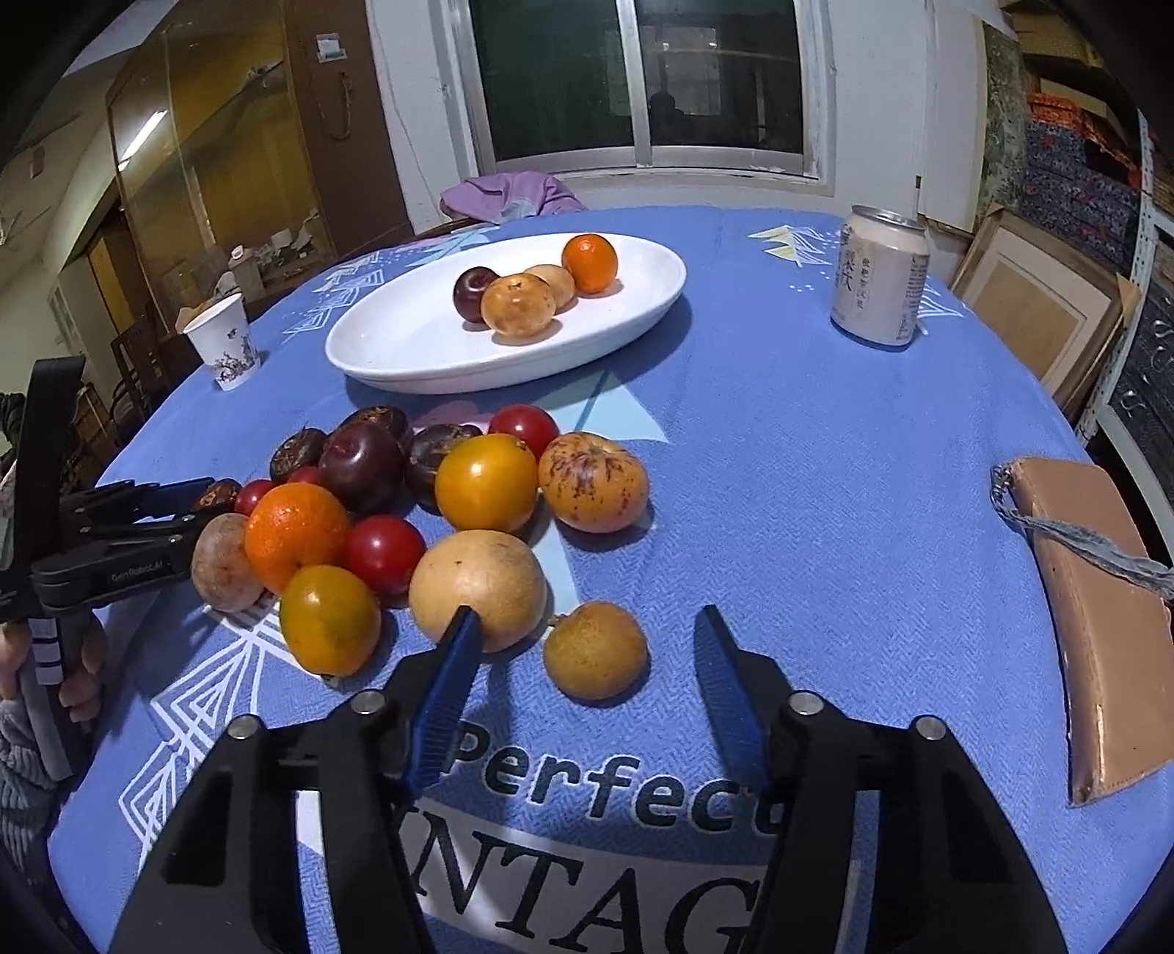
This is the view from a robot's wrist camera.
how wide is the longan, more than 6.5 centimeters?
Nope.
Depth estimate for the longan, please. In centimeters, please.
11.5 centimeters.
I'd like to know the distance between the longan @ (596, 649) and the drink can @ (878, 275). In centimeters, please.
27.3 centimeters.
